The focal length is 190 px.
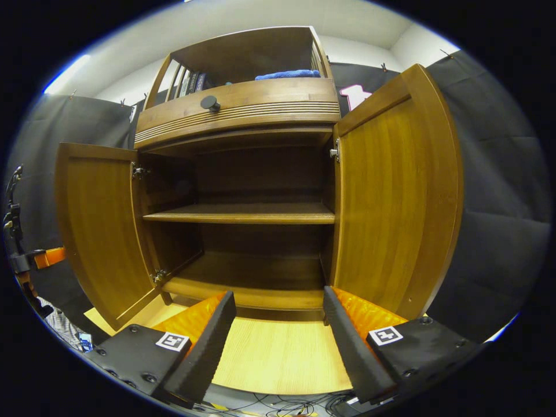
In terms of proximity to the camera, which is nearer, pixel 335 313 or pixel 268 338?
pixel 335 313

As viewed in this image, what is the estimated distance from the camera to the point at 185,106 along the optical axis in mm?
401

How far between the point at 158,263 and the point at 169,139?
0.480 metres

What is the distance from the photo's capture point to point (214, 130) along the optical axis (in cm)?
40.3

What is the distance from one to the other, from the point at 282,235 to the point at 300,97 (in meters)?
0.668

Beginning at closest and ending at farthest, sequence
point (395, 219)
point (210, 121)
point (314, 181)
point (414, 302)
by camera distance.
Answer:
1. point (414, 302)
2. point (395, 219)
3. point (210, 121)
4. point (314, 181)

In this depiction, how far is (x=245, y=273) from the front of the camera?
0.702 m

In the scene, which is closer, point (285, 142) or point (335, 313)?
point (335, 313)

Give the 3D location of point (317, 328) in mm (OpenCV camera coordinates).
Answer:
(138, 465, 501)

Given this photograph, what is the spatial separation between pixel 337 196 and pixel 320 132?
17.6 centimetres

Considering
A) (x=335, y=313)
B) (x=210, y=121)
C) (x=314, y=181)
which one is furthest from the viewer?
(x=314, y=181)

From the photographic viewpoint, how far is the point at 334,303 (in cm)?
11.1

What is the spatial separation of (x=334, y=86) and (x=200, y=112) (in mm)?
360

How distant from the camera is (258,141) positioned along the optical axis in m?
0.514

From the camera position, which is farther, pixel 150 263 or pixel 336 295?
pixel 150 263

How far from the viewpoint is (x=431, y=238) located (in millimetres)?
127

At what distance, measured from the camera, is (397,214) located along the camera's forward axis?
193 millimetres

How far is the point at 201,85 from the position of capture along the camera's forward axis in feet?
1.866

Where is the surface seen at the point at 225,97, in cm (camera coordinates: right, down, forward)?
(-13.4, -33.3, 39.0)

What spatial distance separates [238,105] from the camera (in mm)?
387

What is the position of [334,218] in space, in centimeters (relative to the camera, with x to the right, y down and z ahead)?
(13.9, 2.6, 44.1)

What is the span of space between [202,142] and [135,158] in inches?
9.33

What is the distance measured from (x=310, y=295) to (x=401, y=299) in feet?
1.445
